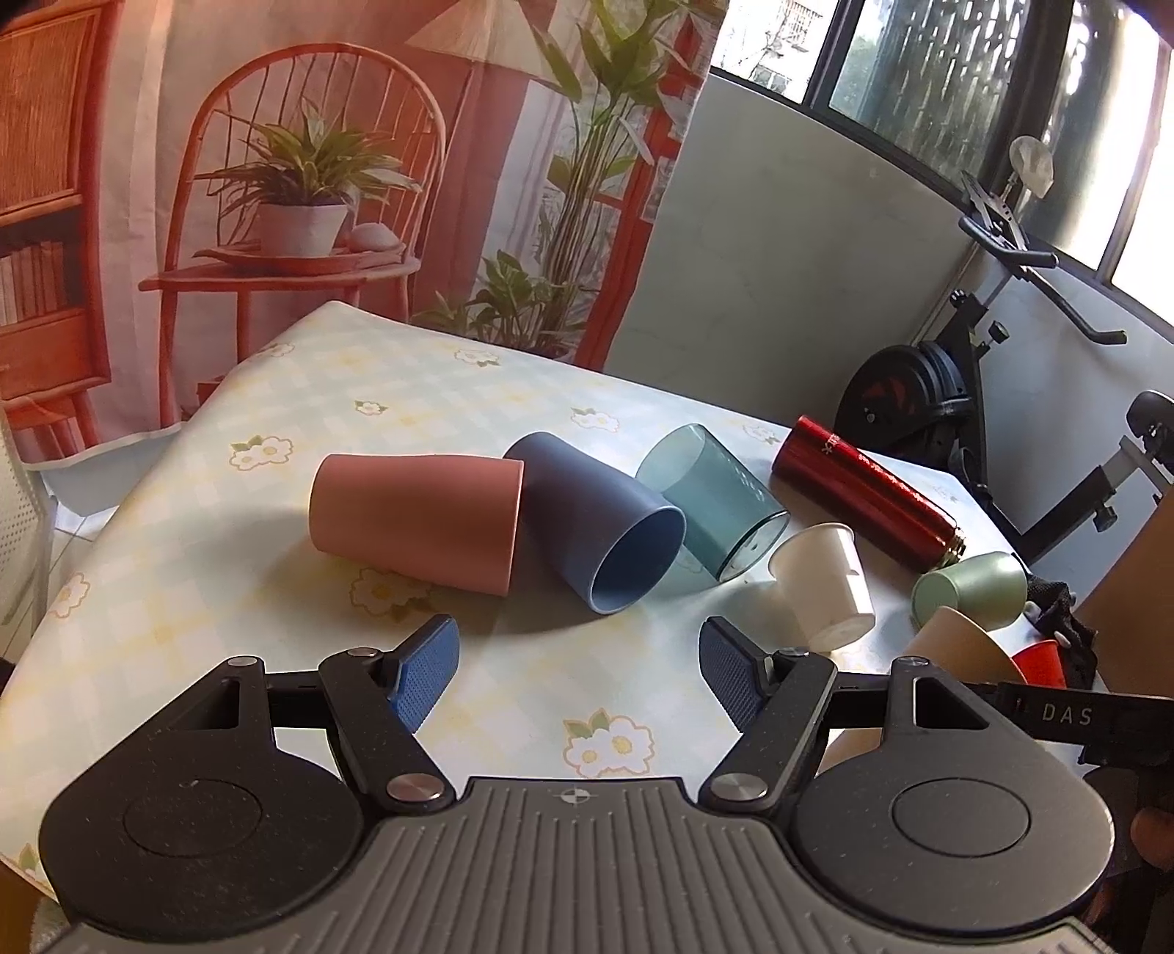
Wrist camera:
[request] To bring the green cup at pixel x=984, y=588 to the pinkish-tan cup at pixel x=438, y=518, should the robot move it toward the left or the right side of the image?
[reply] Left
[request] Is the pinkish-tan cup at pixel x=438, y=518 narrow enough for the jaws at an opening of 5 inches? Write 1 for yes and 0 for no.
[reply] 1
